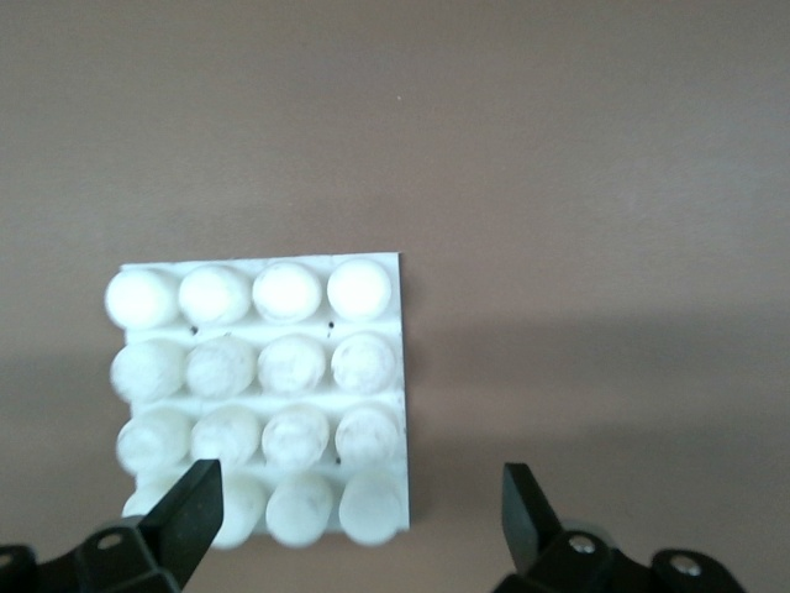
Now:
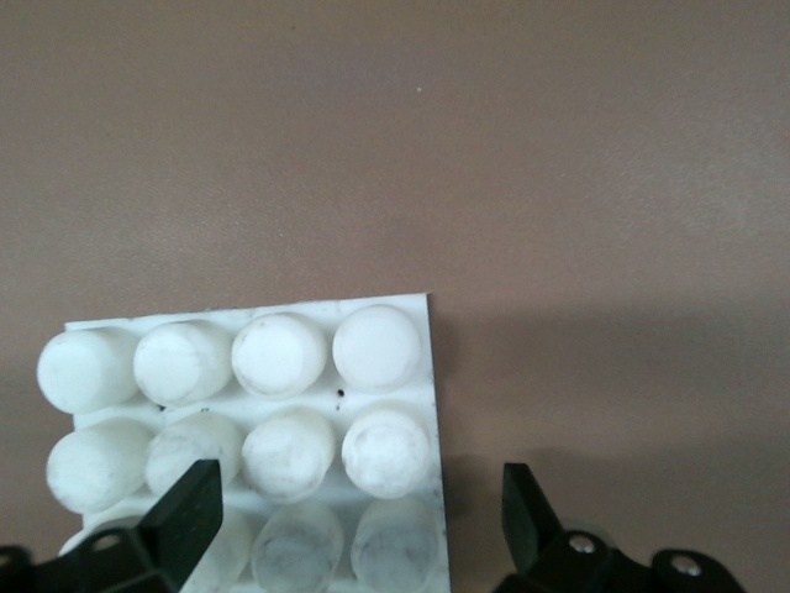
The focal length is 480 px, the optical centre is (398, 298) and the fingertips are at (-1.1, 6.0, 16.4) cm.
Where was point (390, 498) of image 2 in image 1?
[364, 396]
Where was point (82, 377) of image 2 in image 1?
[137, 304]
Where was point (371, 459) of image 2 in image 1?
[352, 367]
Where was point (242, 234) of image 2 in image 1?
[259, 202]
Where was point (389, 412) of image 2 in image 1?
[367, 335]
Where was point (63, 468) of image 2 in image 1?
[125, 368]
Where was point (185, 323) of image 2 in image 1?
[217, 266]
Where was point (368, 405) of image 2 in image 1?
[351, 333]
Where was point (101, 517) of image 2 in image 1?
[151, 409]
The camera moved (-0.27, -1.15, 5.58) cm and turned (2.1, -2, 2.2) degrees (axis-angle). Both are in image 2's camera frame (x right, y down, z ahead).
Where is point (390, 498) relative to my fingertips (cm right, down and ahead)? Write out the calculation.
Same point in image 1: (364, 396)
Lens distortion: small
Without the rotation = (364, 396) rotated by (-2.1, 2, -2.2) degrees = (385, 415)
Disparity in y = 415 − 498 = -83 px
Pixels from centre = 415 − 298 = 117 px
Depth = (focal length × move down − pixels from centre × move ahead) / disparity = (480 × (-1.15) − 117 × 5.58) / (-83) = (-552 − 652.86) / (-83) = -1204.86 / (-83) = 14.5 cm
Right of the camera = (x − centre x) × depth / focal length = (390 − 398) × 14.5 / 480 = -0.2 cm
Down from the camera = (y − centre y) × depth / focal length = (498 − 298) × 14.5 / 480 = 6.0 cm
Offset = (right, down, depth) − fingertips = (-0.2, 6.0, 14.5) − (-1.1, 6.0, 16.4) = (0.9, 0.0, -1.9) cm
If I closed now, would that point be between the fingertips? yes
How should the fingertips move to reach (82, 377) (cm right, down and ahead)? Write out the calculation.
Same point in image 1: (137, 304)
Lens distortion: small
Without the rotation = (137, 304) rotated by (-2.1, 2, -2.2) degrees = (159, 331)
Disparity in x = 159 − 82 = 77 px
Pixels from centre = 159 − 398 = -239 px
Depth = (focal length × move right − pixels from centre × move ahead) / disparity = (480 × (-0.27) − (-239) × 5.58) / 77 = (-129.6 − (-1333.62)) / 77 = 1204.02 / 77 = 15.6 cm
Right of the camera = (x − centre x) × depth / focal length = (82 − 398) × 15.6 / 480 = -10.3 cm
Down from the camera = (y − centre y) × depth / focal length = (377 − 298) × 15.6 / 480 = 2.6 cm
Offset = (right, down, depth) − fingertips = (-10.3, 2.6, 15.6) − (-1.1, 6.0, 16.4) = (-9.2, -3.4, -0.8) cm
If I closed now, would that point be between the fingertips? no
